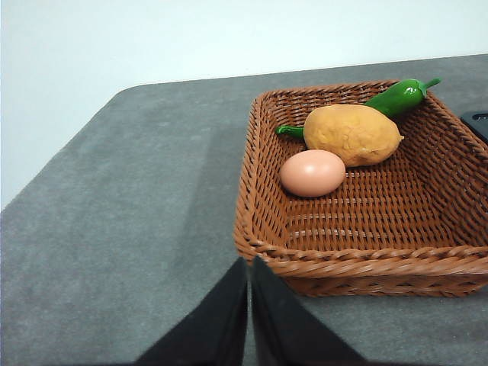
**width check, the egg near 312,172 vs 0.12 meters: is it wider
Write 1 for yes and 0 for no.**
0

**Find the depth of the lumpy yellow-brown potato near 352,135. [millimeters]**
326 millimeters

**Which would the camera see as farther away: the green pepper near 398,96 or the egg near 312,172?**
the green pepper

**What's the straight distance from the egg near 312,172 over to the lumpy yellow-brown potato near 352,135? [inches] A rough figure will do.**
2 inches

